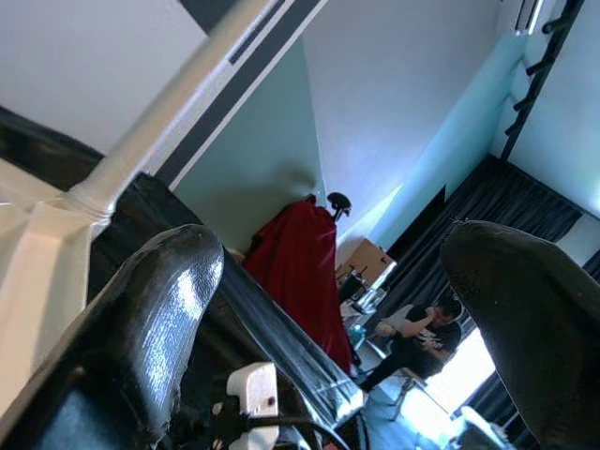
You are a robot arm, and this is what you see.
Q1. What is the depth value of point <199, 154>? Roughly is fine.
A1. 99 centimetres

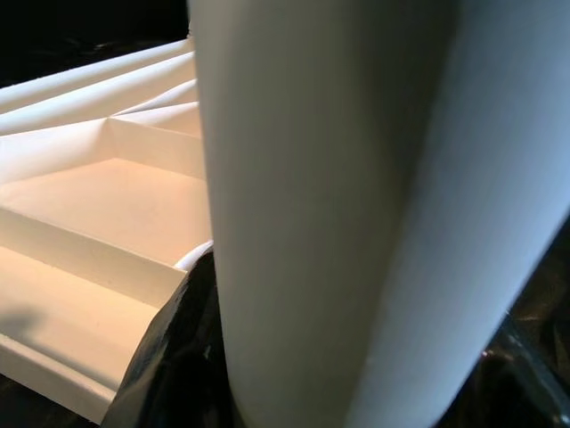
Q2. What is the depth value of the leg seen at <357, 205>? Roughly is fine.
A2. 5 centimetres

